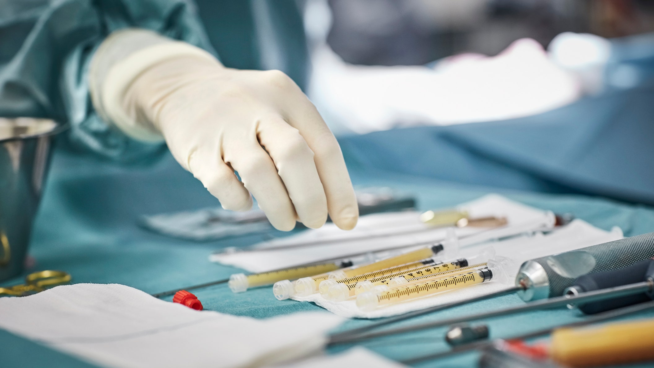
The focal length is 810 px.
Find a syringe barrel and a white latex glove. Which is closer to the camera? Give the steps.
Syringe barrel: at (422, 289), depth ≈ 49.1 cm
White latex glove: at (230, 128), depth ≈ 55.5 cm
Comparison: 49.1 < 55.5
Answer: syringe barrel
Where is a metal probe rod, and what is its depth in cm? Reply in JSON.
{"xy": [335, 240], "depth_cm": 64.7}
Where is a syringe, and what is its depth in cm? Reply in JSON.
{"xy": [398, 273], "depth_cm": 52.2}
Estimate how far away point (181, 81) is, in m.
0.630
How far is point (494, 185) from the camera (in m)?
0.918
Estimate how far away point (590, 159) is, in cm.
85.5
